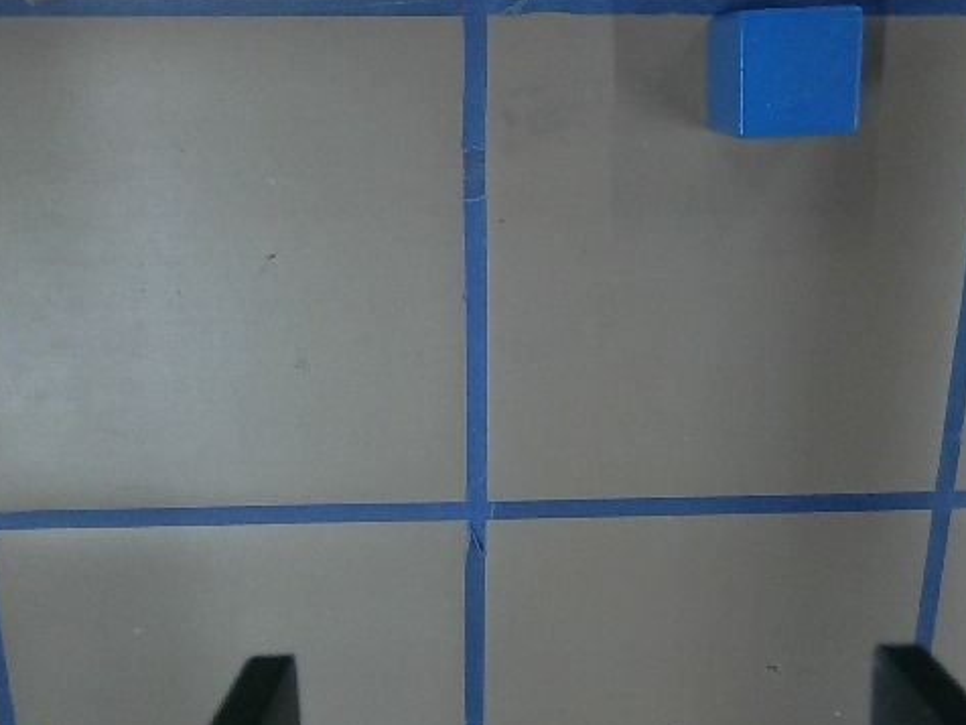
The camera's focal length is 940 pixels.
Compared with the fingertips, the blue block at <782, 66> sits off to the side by 9.5 centimeters to the right.
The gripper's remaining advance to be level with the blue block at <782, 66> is 23.0 centimeters.
